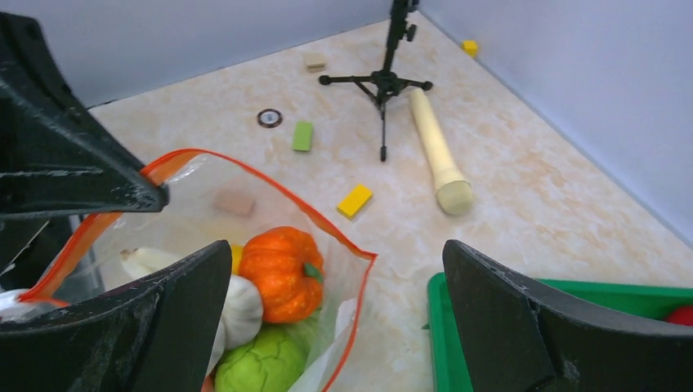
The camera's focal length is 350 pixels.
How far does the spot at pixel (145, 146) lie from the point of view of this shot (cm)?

51.2 centimetres.

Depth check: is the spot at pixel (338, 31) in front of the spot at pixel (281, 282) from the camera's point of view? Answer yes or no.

No.

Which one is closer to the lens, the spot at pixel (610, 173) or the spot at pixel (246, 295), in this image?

The spot at pixel (246, 295), by the look of it.

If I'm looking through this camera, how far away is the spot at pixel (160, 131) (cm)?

I'd estimate 53.0 centimetres.

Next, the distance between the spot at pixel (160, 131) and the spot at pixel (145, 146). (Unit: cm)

Roughly 3.4 centimetres.

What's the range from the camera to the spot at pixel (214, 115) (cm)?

Close to 55.5 centimetres.

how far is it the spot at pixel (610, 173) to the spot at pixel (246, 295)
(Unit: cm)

62.2 centimetres

